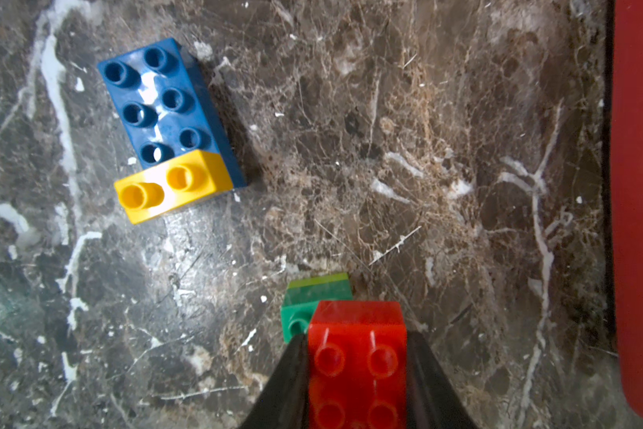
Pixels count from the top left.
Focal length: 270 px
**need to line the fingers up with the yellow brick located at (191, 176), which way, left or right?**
left

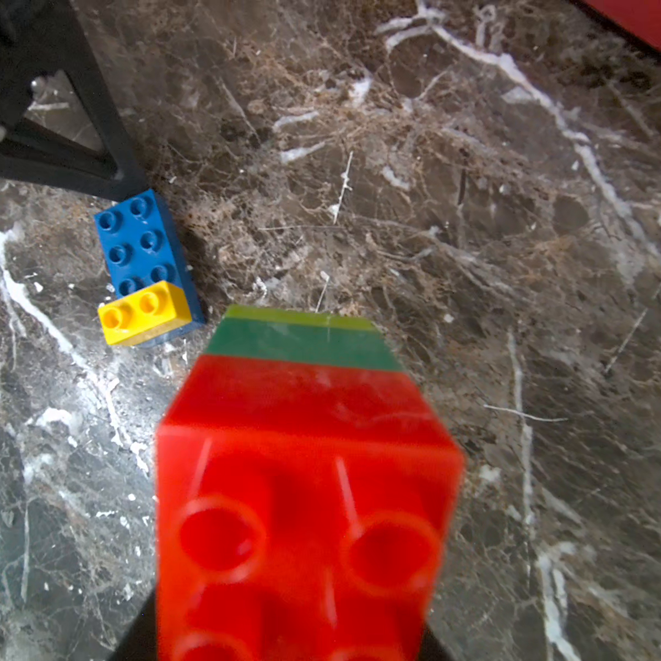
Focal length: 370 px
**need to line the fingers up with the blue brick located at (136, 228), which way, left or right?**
left

